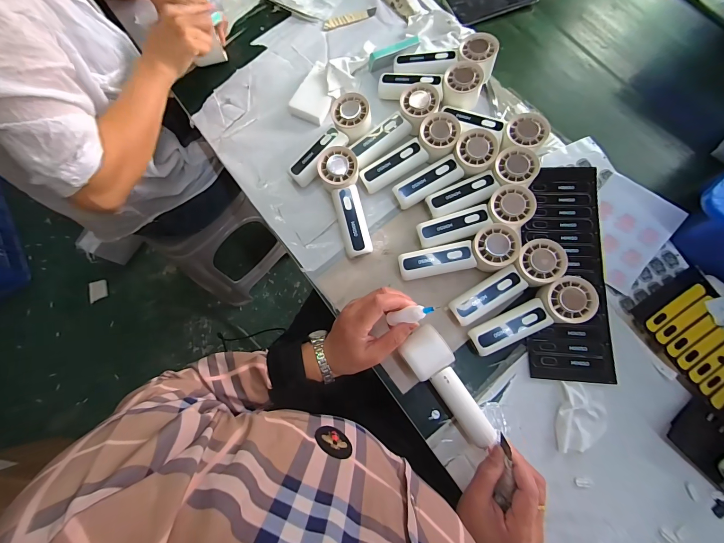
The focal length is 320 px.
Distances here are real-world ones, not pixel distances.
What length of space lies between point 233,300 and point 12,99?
865 mm

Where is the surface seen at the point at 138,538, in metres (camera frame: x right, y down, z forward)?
(-0.098, 0.117, 0.141)

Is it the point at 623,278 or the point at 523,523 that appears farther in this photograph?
the point at 623,278

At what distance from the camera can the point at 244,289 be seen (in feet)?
3.633

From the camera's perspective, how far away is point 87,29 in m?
0.414

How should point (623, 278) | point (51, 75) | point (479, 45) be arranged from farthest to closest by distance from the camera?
point (479, 45) > point (623, 278) > point (51, 75)

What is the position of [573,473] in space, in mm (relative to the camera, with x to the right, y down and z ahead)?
(262, 250, 398)

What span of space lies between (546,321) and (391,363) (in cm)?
20.7

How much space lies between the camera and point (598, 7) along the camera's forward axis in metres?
0.594

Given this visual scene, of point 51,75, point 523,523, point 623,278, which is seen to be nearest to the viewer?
point 523,523

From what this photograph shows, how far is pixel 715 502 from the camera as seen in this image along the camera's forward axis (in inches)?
15.10

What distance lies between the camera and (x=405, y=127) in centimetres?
48.1

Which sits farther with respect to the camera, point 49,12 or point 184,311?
point 184,311

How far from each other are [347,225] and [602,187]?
0.382m

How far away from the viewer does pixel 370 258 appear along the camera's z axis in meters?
0.473

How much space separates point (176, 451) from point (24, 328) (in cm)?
153.1

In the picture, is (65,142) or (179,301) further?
(179,301)

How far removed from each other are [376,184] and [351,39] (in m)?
0.296

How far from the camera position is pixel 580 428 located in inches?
16.01

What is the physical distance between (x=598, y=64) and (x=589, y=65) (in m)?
0.014

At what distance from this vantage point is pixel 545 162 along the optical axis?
1.641ft

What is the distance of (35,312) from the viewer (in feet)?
3.961

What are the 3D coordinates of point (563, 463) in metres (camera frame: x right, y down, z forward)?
(0.252, 0.240, 0.401)
